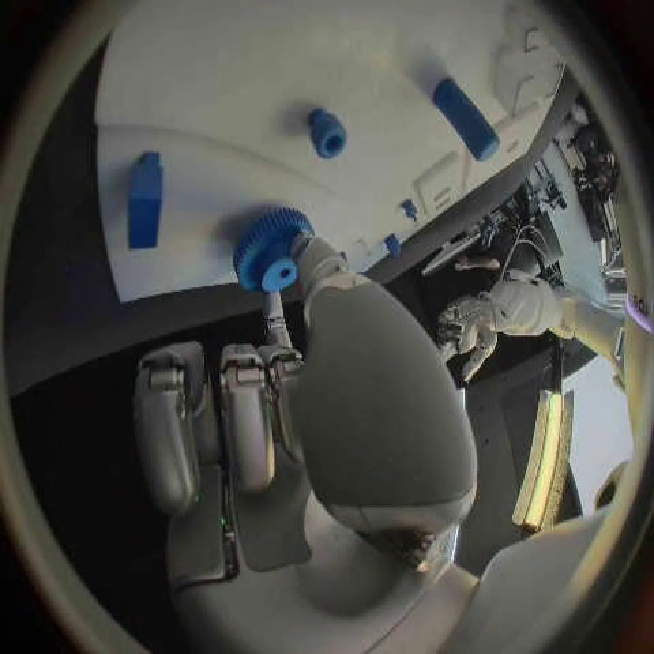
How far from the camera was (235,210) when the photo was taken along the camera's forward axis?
0.297 feet

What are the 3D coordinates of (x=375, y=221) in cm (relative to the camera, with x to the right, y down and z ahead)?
(6.0, -9.6, 19.4)

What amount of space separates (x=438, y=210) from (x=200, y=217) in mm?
297

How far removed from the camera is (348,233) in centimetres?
19.1

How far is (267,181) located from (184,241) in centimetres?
5.7

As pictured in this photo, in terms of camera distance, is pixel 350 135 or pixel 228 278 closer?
pixel 350 135

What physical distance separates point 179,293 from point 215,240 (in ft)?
0.197

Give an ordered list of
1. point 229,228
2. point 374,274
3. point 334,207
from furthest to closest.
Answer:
point 374,274
point 334,207
point 229,228

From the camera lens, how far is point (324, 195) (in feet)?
0.376

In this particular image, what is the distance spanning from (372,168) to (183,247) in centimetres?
12.9

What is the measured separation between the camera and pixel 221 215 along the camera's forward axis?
88mm

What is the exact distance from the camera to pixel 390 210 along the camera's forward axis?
0.184m

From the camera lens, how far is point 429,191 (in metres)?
0.161

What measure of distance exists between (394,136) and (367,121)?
0.086 ft

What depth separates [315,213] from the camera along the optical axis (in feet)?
0.428

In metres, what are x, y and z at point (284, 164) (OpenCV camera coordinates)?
(-0.018, -0.060, 0.071)

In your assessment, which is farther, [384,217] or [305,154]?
[384,217]

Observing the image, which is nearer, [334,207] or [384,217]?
[334,207]

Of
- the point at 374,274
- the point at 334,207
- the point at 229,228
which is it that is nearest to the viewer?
the point at 229,228

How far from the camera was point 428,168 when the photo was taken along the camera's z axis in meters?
0.135

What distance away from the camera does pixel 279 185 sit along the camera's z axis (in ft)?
0.301

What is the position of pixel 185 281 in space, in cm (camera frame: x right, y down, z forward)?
(-10.5, -2.7, 11.7)
